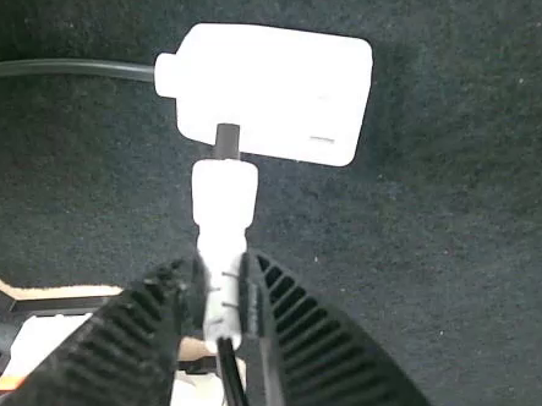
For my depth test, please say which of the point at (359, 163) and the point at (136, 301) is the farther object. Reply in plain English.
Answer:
Of the point at (359, 163) and the point at (136, 301), the camera is farther from the point at (359, 163).
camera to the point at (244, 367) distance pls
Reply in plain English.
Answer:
As far as I can tell, the point at (244, 367) is 0.251 metres from the camera.
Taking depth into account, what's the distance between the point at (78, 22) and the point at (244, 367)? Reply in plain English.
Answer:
Measured point to point, the point at (78, 22) and the point at (244, 367) are 0.164 metres apart.
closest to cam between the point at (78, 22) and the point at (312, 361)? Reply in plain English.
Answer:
Of the point at (78, 22) and the point at (312, 361), the camera is closer to the point at (312, 361).
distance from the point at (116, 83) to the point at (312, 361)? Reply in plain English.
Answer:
The point at (116, 83) and the point at (312, 361) sit about 0.104 metres from each other.
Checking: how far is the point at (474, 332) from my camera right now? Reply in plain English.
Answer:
The z-distance from the camera to the point at (474, 332) is 0.214 metres.
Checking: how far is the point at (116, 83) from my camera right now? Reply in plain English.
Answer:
From the lens, the point at (116, 83) is about 0.162 metres away.
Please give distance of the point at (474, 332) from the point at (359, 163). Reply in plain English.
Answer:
The point at (474, 332) and the point at (359, 163) are 0.090 metres apart.
